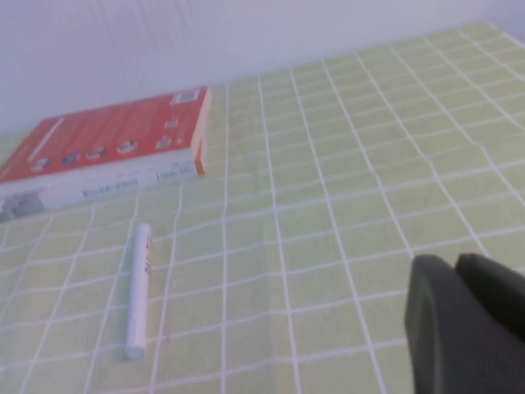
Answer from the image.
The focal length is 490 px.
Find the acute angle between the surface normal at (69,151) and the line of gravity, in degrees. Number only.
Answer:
1
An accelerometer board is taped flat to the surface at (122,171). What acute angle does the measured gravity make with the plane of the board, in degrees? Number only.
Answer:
10
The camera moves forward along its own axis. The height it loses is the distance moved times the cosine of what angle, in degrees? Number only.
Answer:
57
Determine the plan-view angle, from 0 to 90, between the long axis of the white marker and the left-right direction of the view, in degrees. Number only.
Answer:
81
